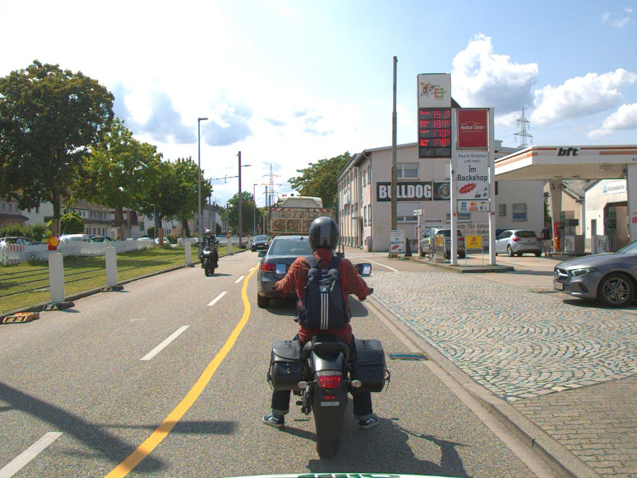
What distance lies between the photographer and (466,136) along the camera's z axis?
25656 millimetres

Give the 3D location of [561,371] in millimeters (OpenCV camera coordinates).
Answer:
(2644, 1369, 7032)

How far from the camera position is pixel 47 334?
10441 mm

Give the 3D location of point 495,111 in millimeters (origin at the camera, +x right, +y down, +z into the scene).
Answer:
(7110, -4874, 25892)

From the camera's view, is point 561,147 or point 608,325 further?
point 561,147

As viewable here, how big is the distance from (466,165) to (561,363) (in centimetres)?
1909

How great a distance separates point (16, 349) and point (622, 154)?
88.5 feet

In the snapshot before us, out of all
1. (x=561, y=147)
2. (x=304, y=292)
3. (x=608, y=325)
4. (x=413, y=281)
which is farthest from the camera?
(x=561, y=147)

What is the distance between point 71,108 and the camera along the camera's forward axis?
127ft

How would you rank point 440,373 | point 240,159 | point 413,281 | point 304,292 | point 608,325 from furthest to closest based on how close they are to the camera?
point 240,159
point 413,281
point 608,325
point 440,373
point 304,292

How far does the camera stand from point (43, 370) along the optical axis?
24.6 ft

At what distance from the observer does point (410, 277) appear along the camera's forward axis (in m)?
21.5

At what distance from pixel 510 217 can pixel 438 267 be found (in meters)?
37.1

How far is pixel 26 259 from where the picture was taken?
35.2 metres

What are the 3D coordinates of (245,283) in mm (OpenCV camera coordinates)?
(-2232, 1288, 19615)

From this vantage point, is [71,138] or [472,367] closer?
[472,367]

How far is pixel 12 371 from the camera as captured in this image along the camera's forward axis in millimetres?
7506

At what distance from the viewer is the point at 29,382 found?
6828 millimetres

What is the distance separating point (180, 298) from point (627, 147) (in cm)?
2227

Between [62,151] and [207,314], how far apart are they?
33471 mm

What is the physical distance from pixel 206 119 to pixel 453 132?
20455 millimetres

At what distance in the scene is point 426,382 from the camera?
688 cm

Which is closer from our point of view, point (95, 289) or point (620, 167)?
point (95, 289)
